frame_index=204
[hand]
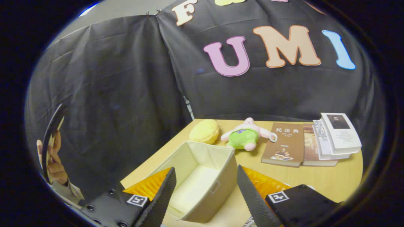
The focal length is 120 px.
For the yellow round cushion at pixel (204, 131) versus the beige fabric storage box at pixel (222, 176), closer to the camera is the beige fabric storage box.
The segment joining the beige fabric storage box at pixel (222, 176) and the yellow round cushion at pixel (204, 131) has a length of 360 mm.
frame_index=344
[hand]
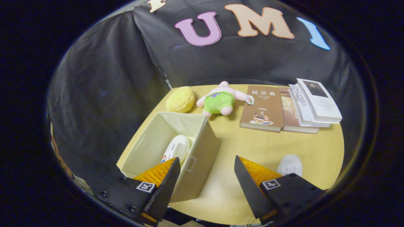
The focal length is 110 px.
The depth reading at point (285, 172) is 191 mm.
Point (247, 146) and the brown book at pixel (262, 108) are 183 mm apart.
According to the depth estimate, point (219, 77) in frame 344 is 761 mm from the camera.
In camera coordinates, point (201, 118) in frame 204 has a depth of 1064 mm.
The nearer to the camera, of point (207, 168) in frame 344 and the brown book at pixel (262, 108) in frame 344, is point (207, 168) in frame 344.
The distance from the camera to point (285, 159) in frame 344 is 229 mm.
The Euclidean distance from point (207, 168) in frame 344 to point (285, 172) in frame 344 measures 245 mm.
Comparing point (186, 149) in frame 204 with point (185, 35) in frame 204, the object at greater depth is point (185, 35) in frame 204.
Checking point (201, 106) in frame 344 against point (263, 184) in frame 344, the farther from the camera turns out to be point (201, 106) in frame 344.
